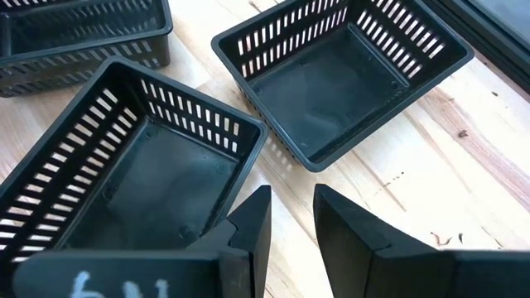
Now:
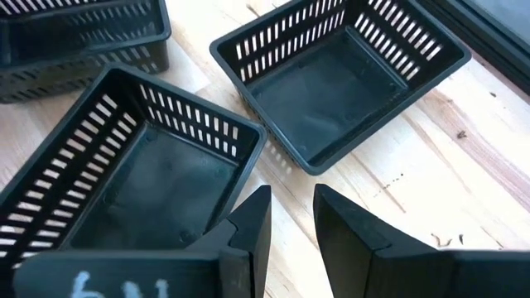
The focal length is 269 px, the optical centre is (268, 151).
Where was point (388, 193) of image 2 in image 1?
[389, 191]
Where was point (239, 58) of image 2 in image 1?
[241, 54]
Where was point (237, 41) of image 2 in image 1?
[239, 37]
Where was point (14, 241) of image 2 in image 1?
[13, 234]
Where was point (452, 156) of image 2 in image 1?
[453, 155]
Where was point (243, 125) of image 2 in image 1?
[244, 121]
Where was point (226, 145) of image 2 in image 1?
[227, 141]
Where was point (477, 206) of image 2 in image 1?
[477, 205]
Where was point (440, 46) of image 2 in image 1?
[442, 45]
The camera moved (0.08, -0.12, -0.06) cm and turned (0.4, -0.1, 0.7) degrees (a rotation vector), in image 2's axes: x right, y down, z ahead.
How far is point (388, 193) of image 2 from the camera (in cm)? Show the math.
Same point in image 1: (389, 191)
Lens distortion: small
Without the rotation = (389, 191) rotated by (-0.4, 0.1, -0.7) degrees = (390, 191)
Shift in x = 390 - 388 = 2 px, too small to triangulate
Depth ≈ 22.2 cm
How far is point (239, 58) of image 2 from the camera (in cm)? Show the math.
Same point in image 1: (241, 54)
Lens distortion: small
Without the rotation = (241, 54) rotated by (-0.4, 0.1, -0.7) degrees = (240, 56)
Shift in y = 56 - 58 = -2 px, too small to triangulate
Depth ≈ 21.1 cm
